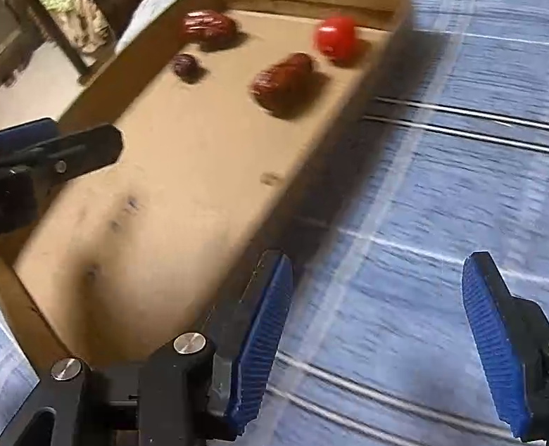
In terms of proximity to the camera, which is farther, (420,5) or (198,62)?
(198,62)

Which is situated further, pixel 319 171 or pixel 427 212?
pixel 319 171

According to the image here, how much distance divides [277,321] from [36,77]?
9.165 ft

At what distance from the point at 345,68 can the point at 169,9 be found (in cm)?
16.8

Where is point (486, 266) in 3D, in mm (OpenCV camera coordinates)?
(55, 13, 104)

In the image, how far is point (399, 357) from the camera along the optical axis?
16.8 centimetres

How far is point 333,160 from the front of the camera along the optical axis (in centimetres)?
22.7

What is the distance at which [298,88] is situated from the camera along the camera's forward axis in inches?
9.58

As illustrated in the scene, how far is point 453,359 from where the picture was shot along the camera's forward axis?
158mm

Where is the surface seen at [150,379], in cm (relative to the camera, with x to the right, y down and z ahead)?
(-2.5, 3.0, 7.7)

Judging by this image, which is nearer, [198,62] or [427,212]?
[427,212]

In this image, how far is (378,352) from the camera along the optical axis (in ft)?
0.565

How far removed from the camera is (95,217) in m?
0.270

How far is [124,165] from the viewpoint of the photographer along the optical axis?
0.285m

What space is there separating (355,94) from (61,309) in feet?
0.708

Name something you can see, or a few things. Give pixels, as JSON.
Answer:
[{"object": "box", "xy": [305, 145]}]

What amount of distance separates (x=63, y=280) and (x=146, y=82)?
0.169 metres

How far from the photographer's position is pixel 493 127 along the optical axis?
200 millimetres
